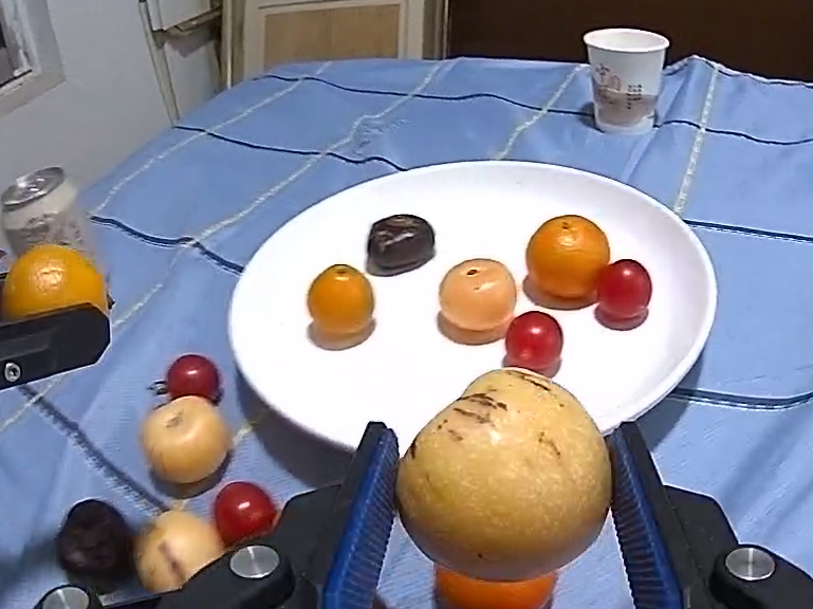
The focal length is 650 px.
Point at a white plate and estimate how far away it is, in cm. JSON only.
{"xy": [404, 373], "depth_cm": 32.3}
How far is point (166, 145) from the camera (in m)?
0.582
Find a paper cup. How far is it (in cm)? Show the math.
Location: (627, 62)
Edge pixels: (593, 80), (660, 80)
Span in the image = 660 - 593 = 67 px
Physical span ~ 5.8 cm
Depth = focal length * physical span / span in the image = 650 * 5.8 / 67 = 56.3 cm
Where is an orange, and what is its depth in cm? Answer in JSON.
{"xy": [52, 277], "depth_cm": 15.9}
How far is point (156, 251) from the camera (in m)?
0.444
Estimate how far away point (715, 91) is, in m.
0.629
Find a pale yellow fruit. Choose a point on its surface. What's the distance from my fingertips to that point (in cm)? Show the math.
Where the fingertips would meet: at (511, 455), depth ~ 12.9 cm
Pale yellow fruit: at (503, 487), depth ~ 10.1 cm
Forward = object depth - fingertip depth = 10.1 - 12.9 = -2.8 cm
Right of the fingertips ~ -0.1 cm
Down from the fingertips ~ -0.2 cm
Straight-line distance = sqrt(forward**2 + right**2 + down**2) = sqrt((-2.8)**2 + (-0.1)**2 + (-0.2)**2) = 2.8 cm
